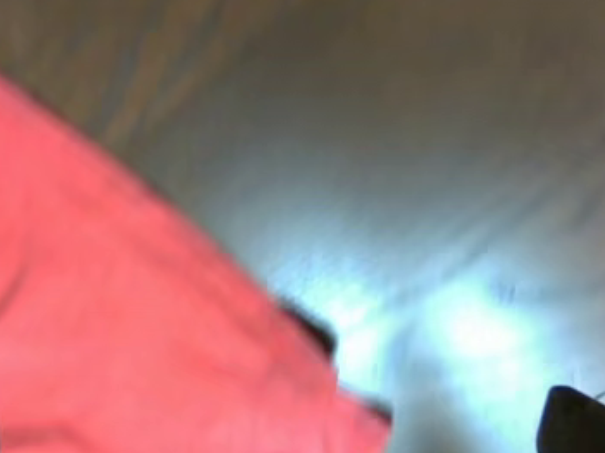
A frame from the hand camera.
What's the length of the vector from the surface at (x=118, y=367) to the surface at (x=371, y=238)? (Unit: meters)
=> 0.181
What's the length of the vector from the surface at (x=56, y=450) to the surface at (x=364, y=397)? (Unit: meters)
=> 0.218
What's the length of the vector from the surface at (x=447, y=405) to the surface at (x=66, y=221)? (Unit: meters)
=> 0.254
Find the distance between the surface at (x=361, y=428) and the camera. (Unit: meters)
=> 0.353
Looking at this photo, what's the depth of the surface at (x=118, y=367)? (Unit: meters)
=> 0.349
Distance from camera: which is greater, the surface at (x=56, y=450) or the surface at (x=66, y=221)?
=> surface at (x=56, y=450)
